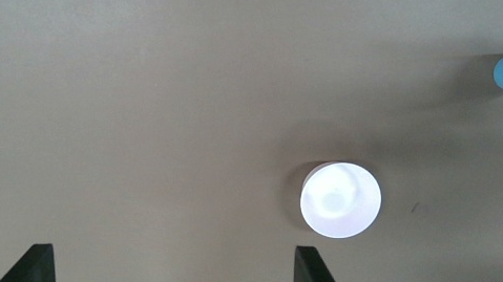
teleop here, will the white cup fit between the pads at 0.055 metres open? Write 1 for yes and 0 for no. 0
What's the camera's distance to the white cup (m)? About 0.649 metres.
